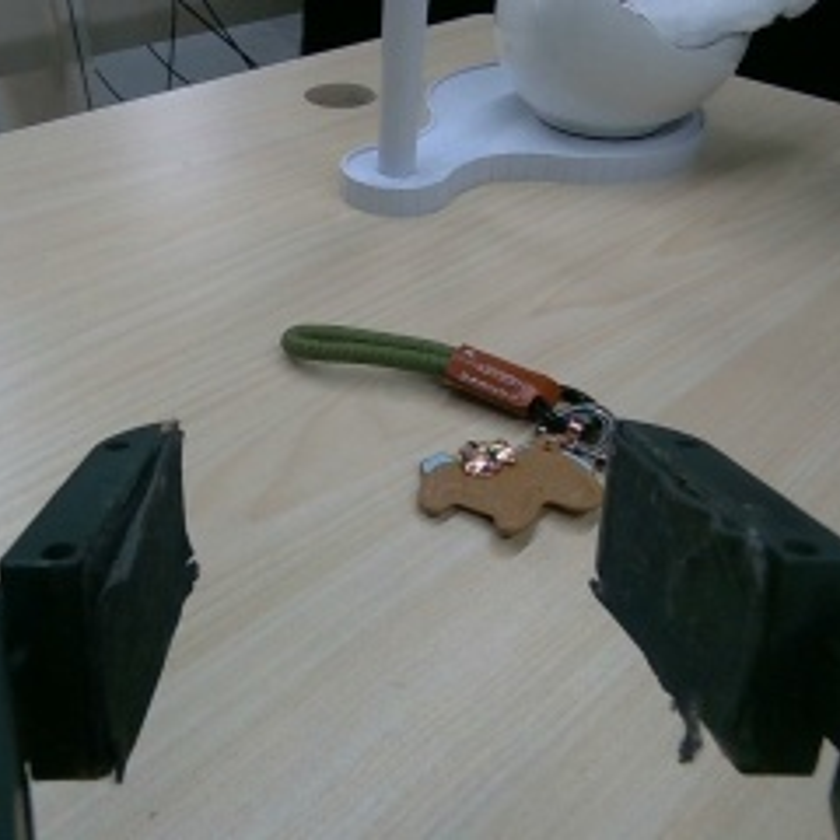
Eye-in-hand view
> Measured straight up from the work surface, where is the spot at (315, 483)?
It's 0.0 centimetres up.
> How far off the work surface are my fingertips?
The tips are 9.8 centimetres up.
